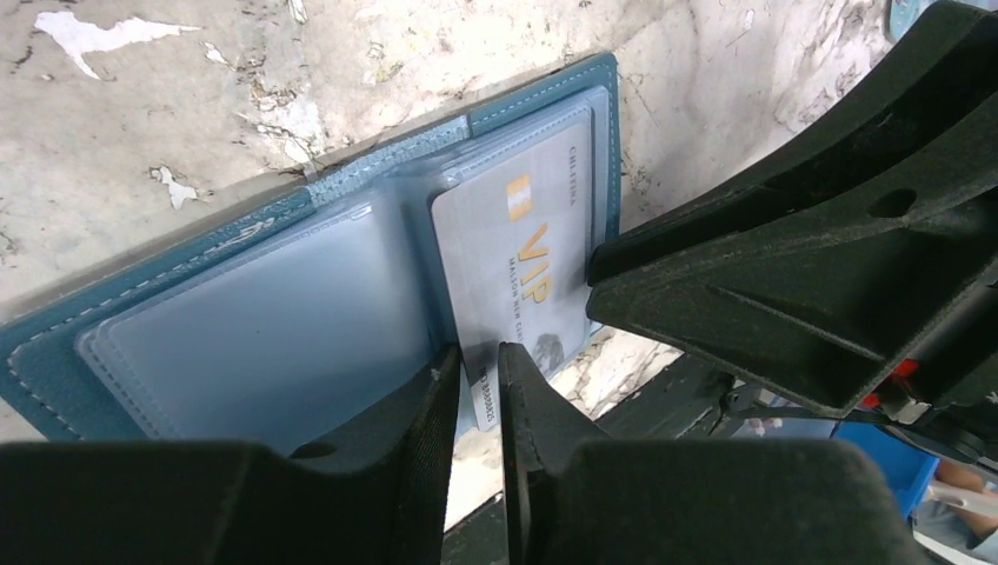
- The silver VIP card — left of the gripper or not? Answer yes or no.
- No.
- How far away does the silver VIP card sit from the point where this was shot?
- 5.4 inches.
